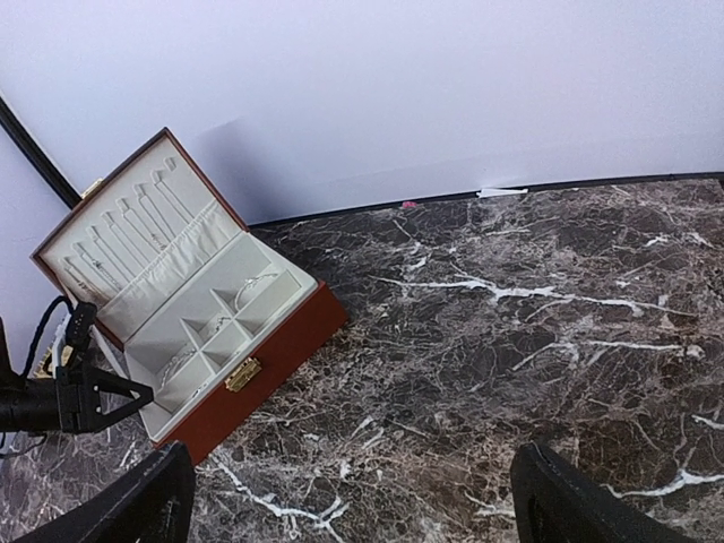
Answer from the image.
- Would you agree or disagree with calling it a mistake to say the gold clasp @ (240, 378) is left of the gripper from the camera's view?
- Disagree
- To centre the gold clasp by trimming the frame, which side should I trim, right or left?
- Right
